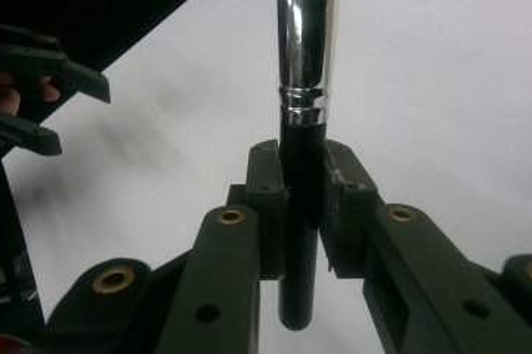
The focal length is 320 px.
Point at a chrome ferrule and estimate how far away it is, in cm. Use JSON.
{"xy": [306, 18], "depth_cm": 7.7}
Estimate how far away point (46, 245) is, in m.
0.301
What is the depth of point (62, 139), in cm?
40.0
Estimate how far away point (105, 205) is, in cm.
29.7
